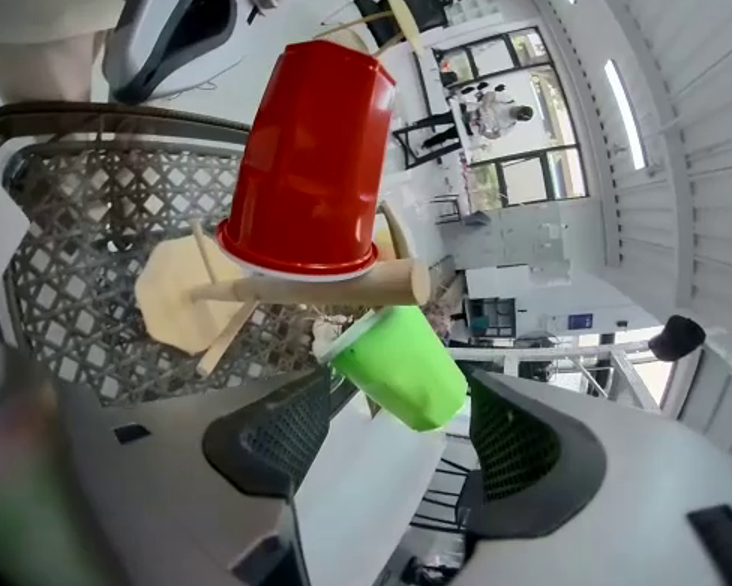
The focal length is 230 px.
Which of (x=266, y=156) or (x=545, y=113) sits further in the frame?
(x=545, y=113)

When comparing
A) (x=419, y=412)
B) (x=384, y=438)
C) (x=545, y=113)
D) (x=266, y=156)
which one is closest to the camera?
(x=266, y=156)

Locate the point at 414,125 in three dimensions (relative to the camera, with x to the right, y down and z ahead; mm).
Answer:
(608, -2266, 2517)

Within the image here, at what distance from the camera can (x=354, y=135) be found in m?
0.061

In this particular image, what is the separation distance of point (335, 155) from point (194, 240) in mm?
321

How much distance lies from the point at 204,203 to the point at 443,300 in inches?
111.93

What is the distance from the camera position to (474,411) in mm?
88

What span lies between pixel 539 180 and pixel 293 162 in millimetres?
4498

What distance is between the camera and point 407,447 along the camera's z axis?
80.0 cm

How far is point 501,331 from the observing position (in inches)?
145.72

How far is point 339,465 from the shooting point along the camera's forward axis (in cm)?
55.5

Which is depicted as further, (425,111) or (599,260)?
(425,111)

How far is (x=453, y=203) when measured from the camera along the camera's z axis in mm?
3262

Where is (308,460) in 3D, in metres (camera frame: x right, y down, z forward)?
(-0.024, 0.067, 0.082)

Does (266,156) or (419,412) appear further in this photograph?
(419,412)

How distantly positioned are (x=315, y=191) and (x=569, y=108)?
484.8 cm

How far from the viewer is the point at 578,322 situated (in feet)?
9.675

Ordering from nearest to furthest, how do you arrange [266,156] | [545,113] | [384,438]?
[266,156]
[384,438]
[545,113]

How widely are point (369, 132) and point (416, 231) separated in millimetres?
3053

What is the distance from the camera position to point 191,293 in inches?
11.01

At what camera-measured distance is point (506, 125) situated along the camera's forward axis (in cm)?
195.6

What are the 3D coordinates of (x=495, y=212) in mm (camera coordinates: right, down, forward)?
(2012, -1242, 3026)

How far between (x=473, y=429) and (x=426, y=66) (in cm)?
499.8
